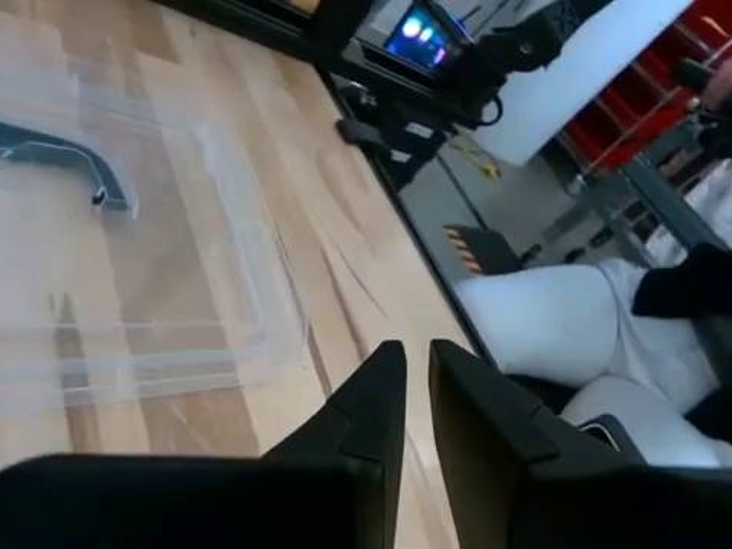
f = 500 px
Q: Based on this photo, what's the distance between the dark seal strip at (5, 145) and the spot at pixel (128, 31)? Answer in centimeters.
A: About 16.2 centimeters.
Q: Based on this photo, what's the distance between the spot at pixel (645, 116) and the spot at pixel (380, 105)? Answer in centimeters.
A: About 267.7 centimeters.
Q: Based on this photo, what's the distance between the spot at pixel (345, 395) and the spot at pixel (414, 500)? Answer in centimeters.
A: About 18.9 centimeters.
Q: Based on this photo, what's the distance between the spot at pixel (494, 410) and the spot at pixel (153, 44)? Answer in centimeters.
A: About 37.6 centimeters.
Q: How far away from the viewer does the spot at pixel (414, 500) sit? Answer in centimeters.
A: Roughly 24.0 centimeters.
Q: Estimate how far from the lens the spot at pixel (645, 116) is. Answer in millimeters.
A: Maybe 2684 millimeters.
